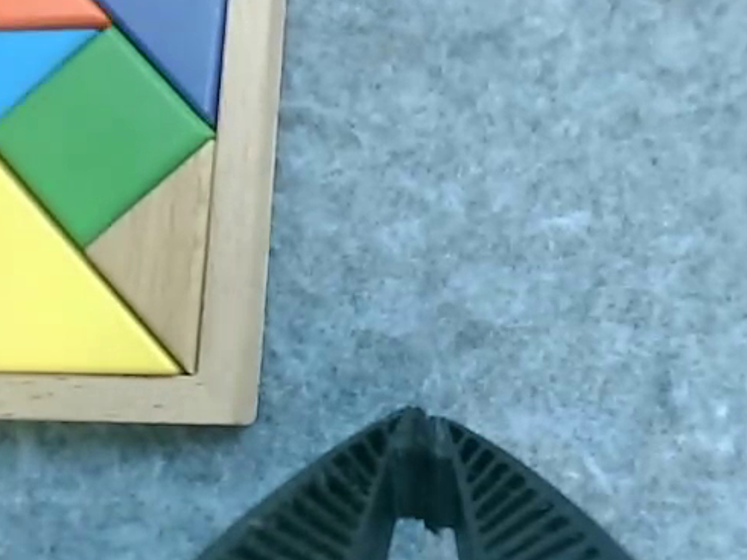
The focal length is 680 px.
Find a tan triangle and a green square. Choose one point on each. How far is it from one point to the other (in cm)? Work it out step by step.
Tan triangle: at (149, 254), depth ≈ 13.8 cm
Green square: at (102, 131), depth ≈ 14.2 cm
Difference across the image ≈ 2.8 cm
Depth difference = 14.2 - 13.8 = 0.4 cm
Distance = sqrt(difference across the image^2 + depth difference^2) = sqrt(2.8^2 + 0.4^2) = 2.8 cm
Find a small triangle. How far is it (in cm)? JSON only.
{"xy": [6, 63], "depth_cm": 14.5}
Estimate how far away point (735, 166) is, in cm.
14.4
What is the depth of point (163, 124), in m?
0.141
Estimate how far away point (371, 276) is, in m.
0.144
